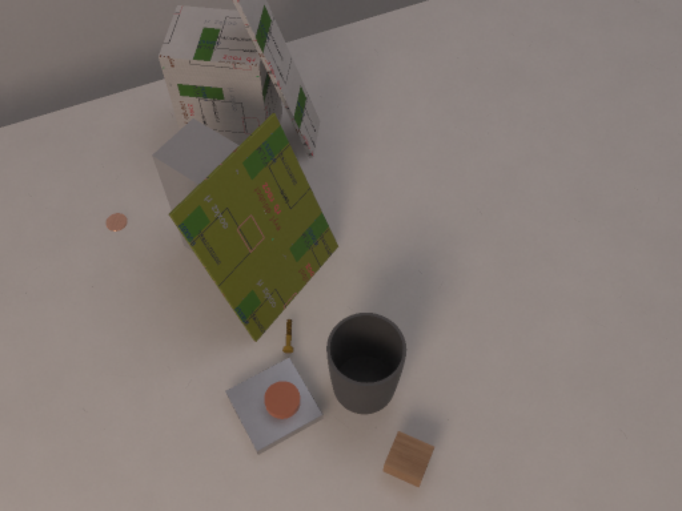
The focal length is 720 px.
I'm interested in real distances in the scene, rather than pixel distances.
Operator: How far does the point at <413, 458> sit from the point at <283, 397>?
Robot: 13.8 centimetres
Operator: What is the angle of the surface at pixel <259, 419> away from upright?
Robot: 90 degrees
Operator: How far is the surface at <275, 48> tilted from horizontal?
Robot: 74 degrees
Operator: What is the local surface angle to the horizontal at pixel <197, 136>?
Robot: 0 degrees
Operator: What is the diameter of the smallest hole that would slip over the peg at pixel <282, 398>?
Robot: 3.5 centimetres
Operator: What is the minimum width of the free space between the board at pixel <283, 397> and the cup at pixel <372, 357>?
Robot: 2.1 centimetres
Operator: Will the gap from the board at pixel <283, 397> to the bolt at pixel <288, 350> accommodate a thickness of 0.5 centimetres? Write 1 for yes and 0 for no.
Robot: 1
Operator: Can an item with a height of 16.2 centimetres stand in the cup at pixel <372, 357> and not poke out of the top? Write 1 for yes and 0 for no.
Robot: 0
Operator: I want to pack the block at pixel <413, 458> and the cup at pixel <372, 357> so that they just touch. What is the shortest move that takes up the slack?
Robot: 3.0 centimetres
